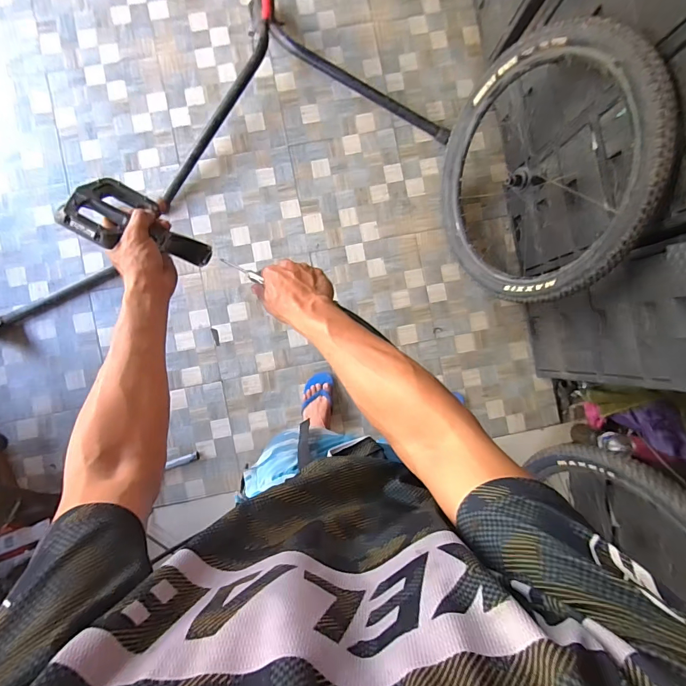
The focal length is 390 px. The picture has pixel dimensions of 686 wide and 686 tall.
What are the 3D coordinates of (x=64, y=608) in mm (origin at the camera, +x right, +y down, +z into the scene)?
(-162, 155, 213)

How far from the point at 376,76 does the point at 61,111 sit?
1.108 meters

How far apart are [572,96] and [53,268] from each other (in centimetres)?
167.7

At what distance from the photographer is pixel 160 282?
0.492m

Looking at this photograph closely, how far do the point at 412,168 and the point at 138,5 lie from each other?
43.54 inches

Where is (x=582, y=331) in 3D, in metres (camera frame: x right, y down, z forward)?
(0.735, -0.034, 1.234)

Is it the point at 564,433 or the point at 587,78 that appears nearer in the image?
the point at 587,78

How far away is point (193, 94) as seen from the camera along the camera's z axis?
4.431 ft

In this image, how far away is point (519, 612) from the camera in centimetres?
19.1

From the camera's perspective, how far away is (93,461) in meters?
0.334

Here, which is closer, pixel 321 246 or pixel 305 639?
pixel 305 639

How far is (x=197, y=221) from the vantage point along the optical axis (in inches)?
53.10

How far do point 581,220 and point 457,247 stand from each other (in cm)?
36.6

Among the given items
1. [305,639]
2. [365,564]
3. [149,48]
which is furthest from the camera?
[149,48]

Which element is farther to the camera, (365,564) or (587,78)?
(587,78)

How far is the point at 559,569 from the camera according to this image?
23.2 centimetres

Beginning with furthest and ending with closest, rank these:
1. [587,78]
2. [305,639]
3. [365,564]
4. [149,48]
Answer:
[149,48] > [587,78] > [365,564] > [305,639]

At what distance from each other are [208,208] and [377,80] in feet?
2.528

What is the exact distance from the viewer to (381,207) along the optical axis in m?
1.424

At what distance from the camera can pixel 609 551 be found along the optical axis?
246 mm

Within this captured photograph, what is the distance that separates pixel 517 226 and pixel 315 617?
149.3cm

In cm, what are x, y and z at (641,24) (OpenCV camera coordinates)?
(65.3, -69.8, 90.2)

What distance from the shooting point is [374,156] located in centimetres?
142.6
